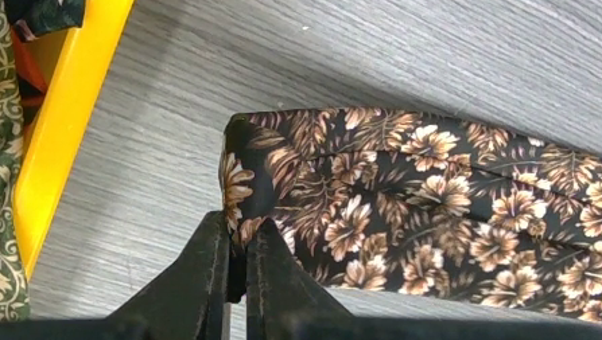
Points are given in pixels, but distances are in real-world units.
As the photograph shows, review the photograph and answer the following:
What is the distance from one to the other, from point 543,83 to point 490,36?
0.109 feet

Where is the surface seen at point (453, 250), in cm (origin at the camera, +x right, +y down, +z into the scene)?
(6.5, 3.5, 26.1)

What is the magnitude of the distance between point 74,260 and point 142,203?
0.038 m

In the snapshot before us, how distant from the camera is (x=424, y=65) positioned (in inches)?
8.97

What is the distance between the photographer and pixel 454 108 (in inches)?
9.42

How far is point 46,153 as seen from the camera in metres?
0.146

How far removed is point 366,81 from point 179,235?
0.320 feet

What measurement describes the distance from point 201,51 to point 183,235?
7.8cm

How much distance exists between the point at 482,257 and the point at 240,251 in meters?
0.178

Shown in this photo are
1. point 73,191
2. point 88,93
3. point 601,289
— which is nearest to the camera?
point 88,93

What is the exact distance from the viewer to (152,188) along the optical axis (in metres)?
0.225

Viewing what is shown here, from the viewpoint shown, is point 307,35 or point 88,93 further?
point 307,35

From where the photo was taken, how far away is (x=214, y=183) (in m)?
0.231

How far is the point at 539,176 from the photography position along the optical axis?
26.0 cm

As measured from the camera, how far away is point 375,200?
24.1 cm

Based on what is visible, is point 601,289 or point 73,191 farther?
point 601,289

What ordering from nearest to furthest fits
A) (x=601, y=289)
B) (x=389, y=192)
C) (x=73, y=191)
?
1. (x=73, y=191)
2. (x=389, y=192)
3. (x=601, y=289)

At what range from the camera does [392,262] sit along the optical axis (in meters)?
0.251

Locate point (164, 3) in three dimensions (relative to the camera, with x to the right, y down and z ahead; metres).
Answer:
(-0.047, -0.058, 0.196)

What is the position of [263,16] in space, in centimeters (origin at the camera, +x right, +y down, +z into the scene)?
(-1.4, -5.5, 20.5)

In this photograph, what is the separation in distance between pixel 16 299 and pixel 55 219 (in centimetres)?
7.2

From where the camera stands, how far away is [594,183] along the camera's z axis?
268mm

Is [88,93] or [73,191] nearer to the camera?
[88,93]
